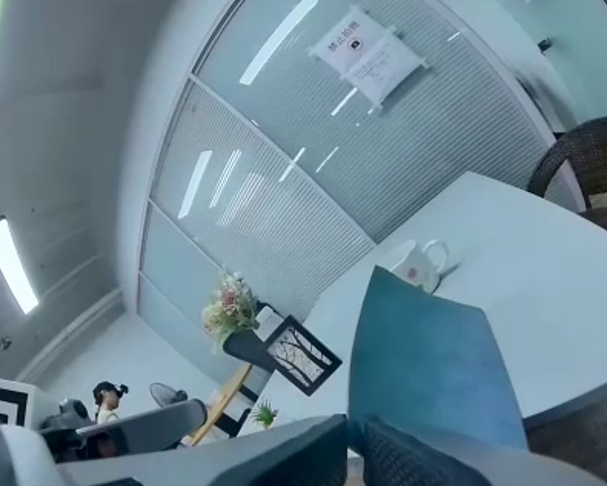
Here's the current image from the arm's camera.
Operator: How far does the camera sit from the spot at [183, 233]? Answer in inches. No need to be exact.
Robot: approximately 78 in
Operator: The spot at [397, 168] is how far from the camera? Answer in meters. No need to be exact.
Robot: approximately 1.15 m
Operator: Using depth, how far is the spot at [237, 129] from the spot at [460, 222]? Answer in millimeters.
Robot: approximately 1377 mm
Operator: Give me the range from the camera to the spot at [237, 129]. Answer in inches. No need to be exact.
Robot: approximately 57 in
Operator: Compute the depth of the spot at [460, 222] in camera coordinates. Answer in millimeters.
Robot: approximately 497 mm
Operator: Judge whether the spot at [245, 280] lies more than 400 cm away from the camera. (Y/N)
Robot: N
